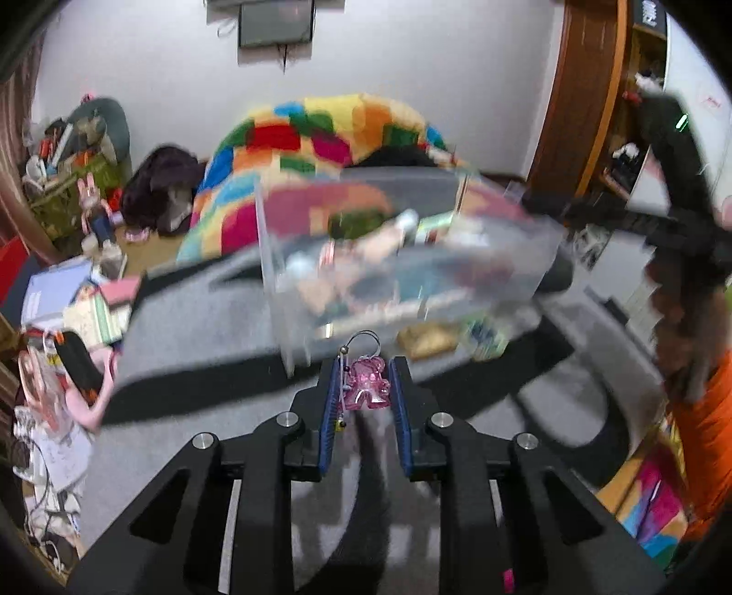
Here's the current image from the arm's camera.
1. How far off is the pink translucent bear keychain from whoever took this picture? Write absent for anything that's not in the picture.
113 millimetres
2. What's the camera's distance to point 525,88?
1528 millimetres
